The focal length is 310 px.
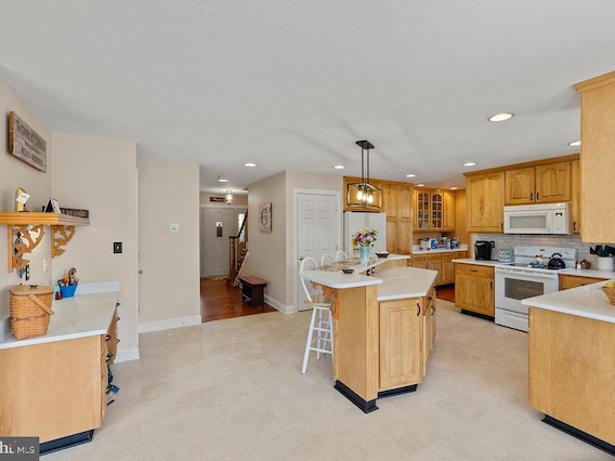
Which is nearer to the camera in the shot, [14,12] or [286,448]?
[14,12]

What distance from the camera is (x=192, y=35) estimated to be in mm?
1488

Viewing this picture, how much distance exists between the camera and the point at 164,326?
170 inches

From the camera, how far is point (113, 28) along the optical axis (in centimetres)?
144

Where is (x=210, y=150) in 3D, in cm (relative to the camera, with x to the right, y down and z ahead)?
(-117, -96, 375)

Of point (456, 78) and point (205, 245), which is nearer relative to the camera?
point (456, 78)

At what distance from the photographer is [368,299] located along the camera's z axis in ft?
7.83

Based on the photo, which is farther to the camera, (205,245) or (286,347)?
(205,245)

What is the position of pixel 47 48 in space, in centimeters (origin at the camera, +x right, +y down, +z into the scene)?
(-134, -94, 161)

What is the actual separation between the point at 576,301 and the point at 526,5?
2014 millimetres

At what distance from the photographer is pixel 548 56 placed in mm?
1663

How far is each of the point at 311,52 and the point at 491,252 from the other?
4.93 meters

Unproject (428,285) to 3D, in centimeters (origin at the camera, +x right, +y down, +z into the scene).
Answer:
(114, 52, 291)

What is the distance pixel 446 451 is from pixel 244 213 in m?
8.36

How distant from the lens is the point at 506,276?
4.28 meters

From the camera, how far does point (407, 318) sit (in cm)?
255

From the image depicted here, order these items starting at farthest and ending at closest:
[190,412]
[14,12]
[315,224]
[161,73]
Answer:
[315,224], [190,412], [161,73], [14,12]

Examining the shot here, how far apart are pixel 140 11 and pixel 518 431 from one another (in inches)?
128

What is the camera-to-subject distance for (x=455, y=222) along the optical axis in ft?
25.5

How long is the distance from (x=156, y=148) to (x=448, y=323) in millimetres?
4556

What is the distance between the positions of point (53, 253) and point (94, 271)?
15.3 inches

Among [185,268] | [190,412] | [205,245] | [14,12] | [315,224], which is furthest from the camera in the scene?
[205,245]

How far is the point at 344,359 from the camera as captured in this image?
2645 millimetres
